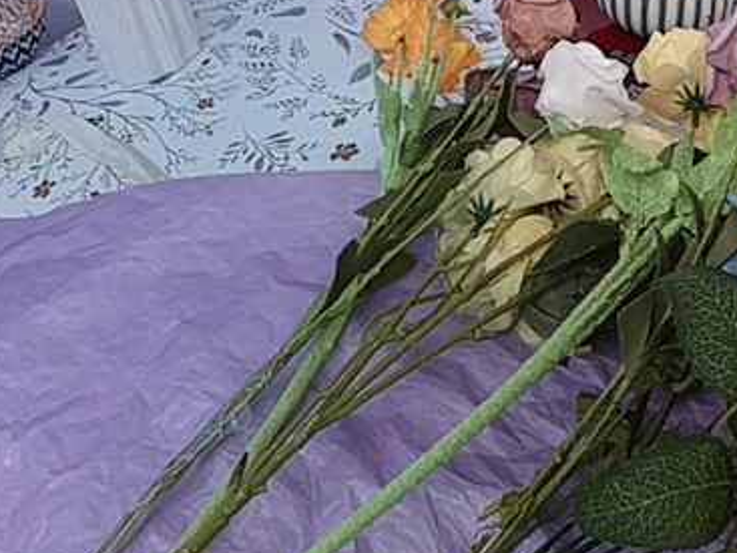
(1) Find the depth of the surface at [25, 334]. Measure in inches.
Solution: Maybe 12.7 in.
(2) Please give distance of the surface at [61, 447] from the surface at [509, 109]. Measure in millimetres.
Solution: 259 mm or so.
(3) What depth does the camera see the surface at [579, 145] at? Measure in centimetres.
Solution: 29.5 cm, roughly.
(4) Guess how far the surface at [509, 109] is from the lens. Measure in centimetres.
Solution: I'd estimate 31.5 cm.
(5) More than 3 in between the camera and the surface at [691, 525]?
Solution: yes
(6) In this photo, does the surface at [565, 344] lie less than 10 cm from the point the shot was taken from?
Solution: no
